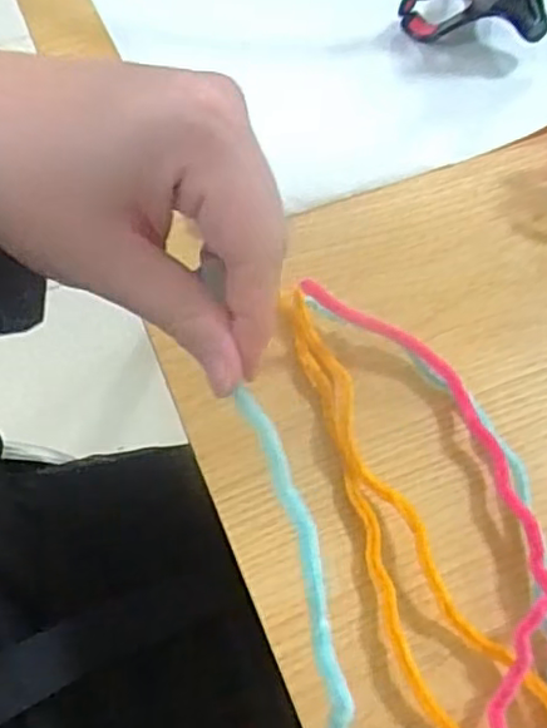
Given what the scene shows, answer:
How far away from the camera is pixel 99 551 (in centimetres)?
46.2

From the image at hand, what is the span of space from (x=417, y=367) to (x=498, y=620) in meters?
0.123

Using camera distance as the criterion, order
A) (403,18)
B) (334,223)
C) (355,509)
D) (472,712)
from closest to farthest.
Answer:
(472,712)
(355,509)
(334,223)
(403,18)

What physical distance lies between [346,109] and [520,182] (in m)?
0.126

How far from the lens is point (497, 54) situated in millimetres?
459

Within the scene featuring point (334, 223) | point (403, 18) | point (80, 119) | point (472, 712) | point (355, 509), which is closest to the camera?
point (80, 119)

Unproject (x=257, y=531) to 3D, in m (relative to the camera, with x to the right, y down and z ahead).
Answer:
(-0.007, 0.074, 0.317)

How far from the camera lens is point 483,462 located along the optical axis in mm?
330

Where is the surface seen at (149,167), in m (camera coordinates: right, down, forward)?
(-0.034, -0.054, 0.211)

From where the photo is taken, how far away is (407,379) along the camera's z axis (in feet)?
1.155

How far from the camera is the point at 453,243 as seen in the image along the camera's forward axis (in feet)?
1.282

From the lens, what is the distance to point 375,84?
1.519 feet

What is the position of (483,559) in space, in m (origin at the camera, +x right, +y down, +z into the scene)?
(0.092, 0.085, 0.308)

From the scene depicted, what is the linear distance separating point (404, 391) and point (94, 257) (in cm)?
17.3

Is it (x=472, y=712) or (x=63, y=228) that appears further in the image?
(x=472, y=712)

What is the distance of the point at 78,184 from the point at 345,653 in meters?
0.204

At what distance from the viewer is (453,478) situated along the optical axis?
0.327 metres

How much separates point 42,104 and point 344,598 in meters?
0.214

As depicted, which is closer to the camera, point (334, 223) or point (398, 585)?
point (398, 585)

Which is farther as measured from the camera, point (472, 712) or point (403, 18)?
point (403, 18)

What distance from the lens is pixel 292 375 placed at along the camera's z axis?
1.158ft

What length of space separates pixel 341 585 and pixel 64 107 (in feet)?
0.679

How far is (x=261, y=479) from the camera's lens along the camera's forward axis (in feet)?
1.086
